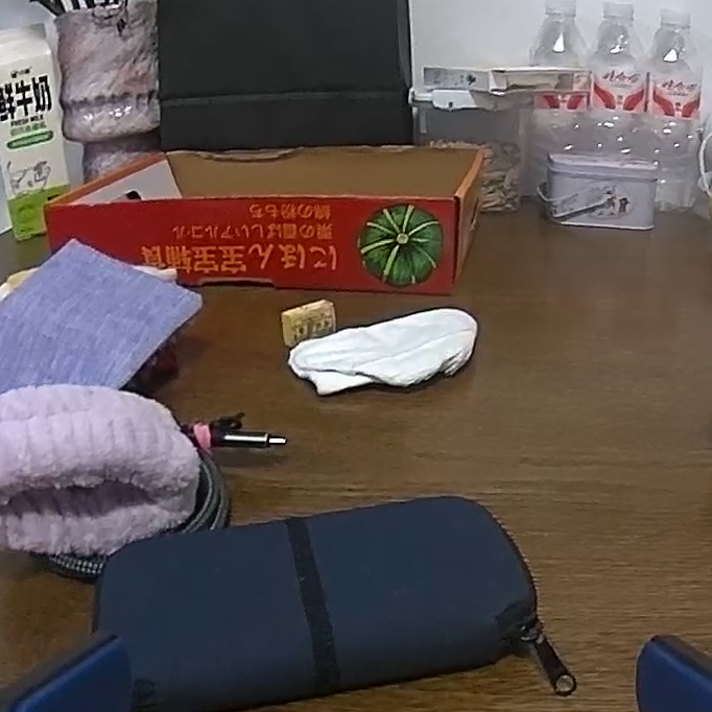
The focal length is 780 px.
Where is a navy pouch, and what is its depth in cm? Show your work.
Location: (282, 611)
Endpoints: (95, 624), (534, 593)
Span in the image = sqrt((534 - 95)^2 + (624 - 593)^2) = 440 px
Real span: about 13.8 cm
Depth = focal length * real span / span in the image = 780 * 13.8 / 440 = 24.5 cm
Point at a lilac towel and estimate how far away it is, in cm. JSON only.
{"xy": [50, 470], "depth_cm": 25.1}
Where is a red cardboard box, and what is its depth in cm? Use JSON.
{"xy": [306, 215], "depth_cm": 51.5}
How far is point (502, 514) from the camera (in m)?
0.312
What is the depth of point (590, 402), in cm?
39.5
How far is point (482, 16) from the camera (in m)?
0.732
